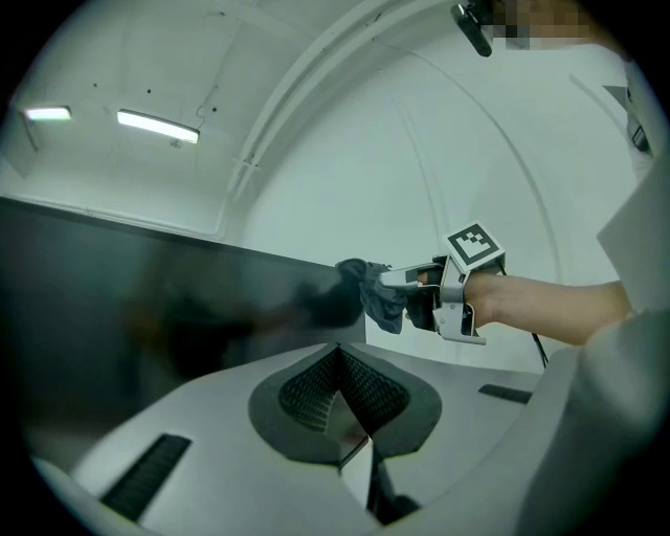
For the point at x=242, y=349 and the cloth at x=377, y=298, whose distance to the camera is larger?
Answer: The cloth at x=377, y=298
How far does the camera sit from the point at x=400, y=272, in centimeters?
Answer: 23.4 cm
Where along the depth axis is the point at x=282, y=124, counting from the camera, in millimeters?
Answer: 1235 mm
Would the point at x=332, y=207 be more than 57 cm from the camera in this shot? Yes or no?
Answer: Yes
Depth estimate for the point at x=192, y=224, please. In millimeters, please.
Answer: 2070 mm
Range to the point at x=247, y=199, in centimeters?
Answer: 259.0 cm
